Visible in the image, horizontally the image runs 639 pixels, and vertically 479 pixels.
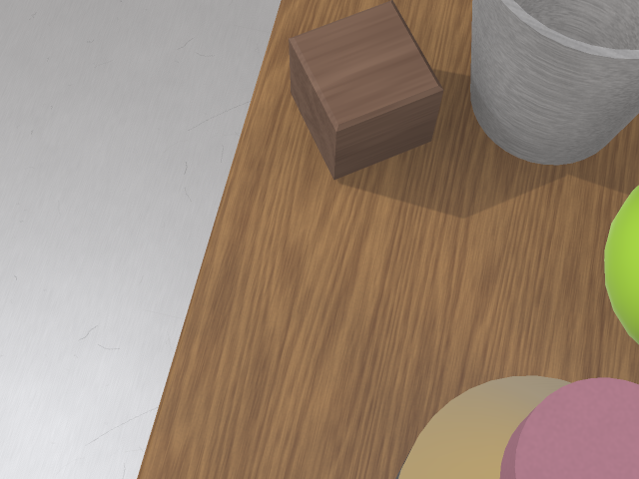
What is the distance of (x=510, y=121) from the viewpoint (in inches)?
13.27

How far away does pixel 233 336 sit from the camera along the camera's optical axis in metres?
0.34

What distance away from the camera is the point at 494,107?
0.34 meters

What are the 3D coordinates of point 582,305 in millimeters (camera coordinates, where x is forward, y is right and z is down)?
(340, 92, 23)

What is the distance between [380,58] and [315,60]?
0.02 meters

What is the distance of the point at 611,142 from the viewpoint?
364 millimetres

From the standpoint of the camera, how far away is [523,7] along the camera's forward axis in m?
0.36

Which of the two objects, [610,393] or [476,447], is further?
[476,447]

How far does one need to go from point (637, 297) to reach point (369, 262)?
9.4cm

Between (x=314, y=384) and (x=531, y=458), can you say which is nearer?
(x=531, y=458)

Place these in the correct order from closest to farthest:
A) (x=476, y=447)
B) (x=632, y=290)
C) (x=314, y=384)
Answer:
1. (x=476, y=447)
2. (x=632, y=290)
3. (x=314, y=384)

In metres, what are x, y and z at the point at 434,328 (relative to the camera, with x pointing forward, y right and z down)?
(0.336, 0.040, 0.031)

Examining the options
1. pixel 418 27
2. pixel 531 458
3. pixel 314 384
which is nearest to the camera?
pixel 531 458

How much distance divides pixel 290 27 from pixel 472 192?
3.86 inches

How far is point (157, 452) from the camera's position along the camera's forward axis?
1.048ft

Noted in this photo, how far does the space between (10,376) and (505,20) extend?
35.45 inches

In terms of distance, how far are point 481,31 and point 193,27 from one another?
974 millimetres

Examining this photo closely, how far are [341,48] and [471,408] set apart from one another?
6.73 inches

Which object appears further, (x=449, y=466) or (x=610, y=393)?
(x=449, y=466)

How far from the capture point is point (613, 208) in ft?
1.16

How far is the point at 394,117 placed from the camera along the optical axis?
331 millimetres

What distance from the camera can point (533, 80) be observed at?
11.85 inches

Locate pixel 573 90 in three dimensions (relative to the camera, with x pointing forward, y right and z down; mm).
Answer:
(296, 77, -45)
